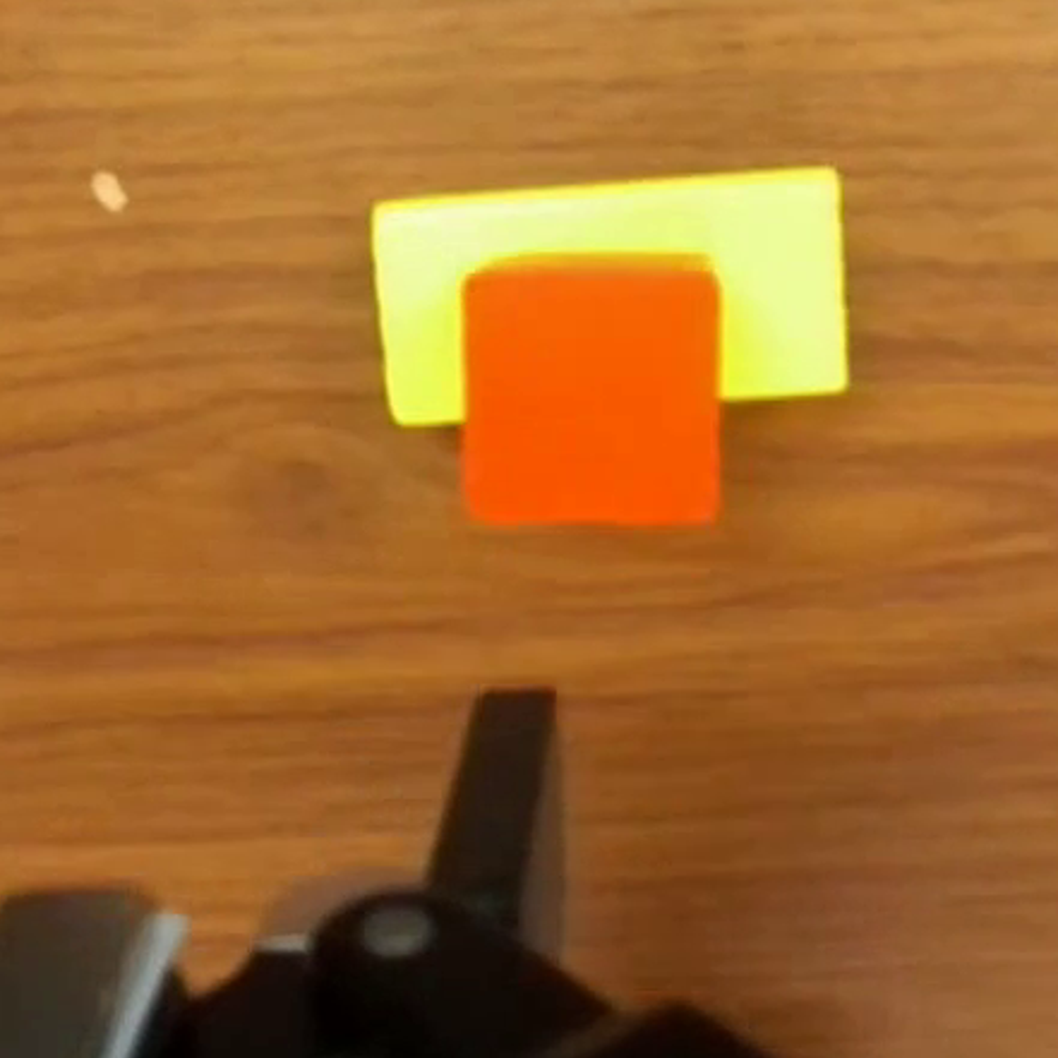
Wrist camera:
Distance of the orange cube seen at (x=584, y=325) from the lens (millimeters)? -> 204 millimeters
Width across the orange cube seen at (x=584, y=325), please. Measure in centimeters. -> 3.0 centimeters
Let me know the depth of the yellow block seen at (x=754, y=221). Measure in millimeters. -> 225 millimeters
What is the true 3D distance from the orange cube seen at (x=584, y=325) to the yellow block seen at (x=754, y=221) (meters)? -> 0.033 meters
